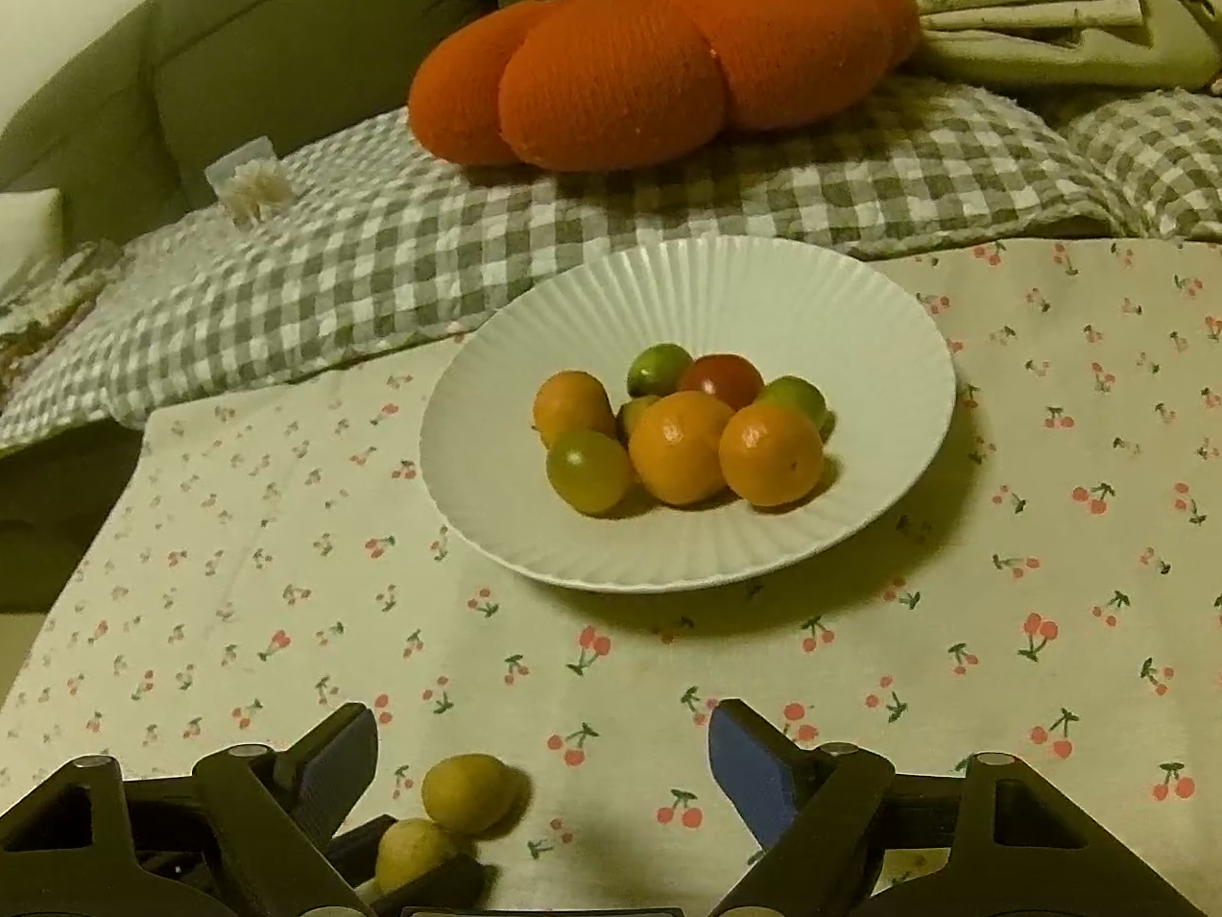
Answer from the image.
The real-world width of the green fruit seen at 588,466 is close to 0.032 m.
Seen from the camera, of the white ribbed plate seen at 802,310 and the orange fruit seen at 674,445 the further one is the white ribbed plate.
